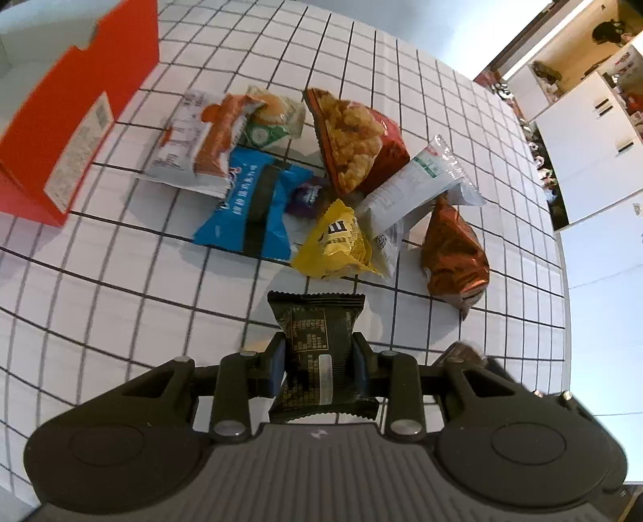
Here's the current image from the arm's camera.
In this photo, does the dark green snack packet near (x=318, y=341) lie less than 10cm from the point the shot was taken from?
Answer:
No
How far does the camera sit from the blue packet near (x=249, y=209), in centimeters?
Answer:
Approximately 18.4cm.
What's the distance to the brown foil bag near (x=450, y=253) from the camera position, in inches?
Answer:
Depth: 8.3in.
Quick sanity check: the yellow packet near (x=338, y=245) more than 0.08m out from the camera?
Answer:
Yes
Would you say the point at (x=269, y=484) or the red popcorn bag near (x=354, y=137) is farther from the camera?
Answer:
The red popcorn bag near (x=354, y=137) is the more distant one.
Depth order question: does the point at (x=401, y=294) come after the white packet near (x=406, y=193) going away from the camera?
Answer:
Yes
